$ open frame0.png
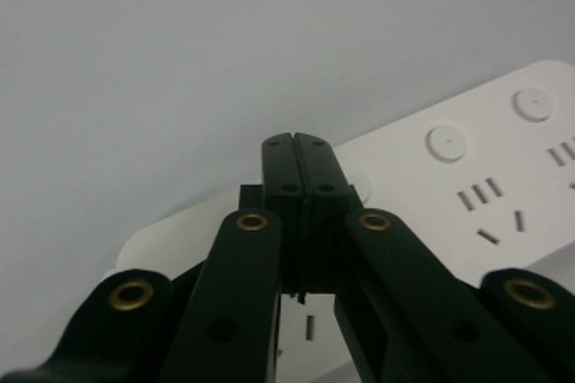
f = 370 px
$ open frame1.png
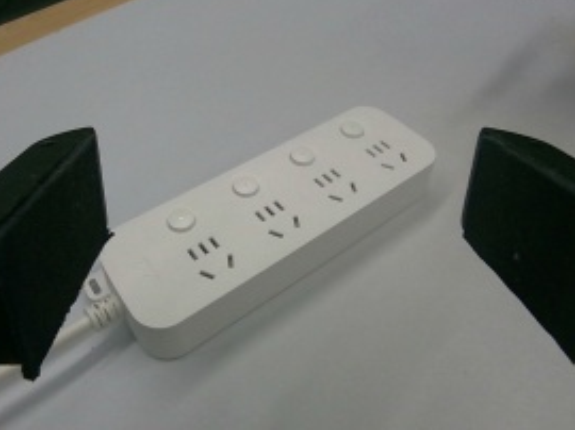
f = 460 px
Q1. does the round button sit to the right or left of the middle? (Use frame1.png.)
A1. left

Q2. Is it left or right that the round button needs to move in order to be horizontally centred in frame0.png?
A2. left

